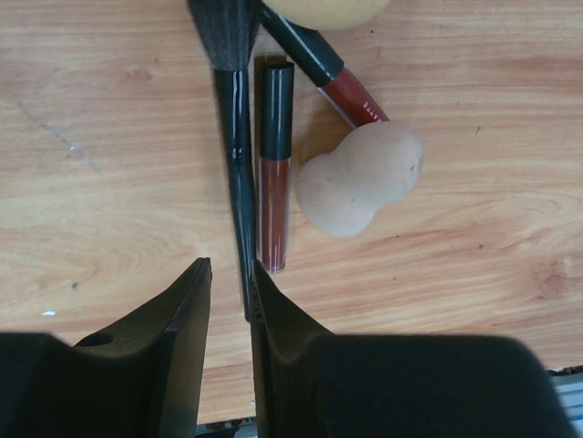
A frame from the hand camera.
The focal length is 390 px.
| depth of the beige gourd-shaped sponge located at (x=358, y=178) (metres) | 0.150 |
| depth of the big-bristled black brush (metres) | 0.129 |
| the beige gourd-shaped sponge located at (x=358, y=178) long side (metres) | 0.052 |
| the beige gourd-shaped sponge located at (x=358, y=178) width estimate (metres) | 0.029 |
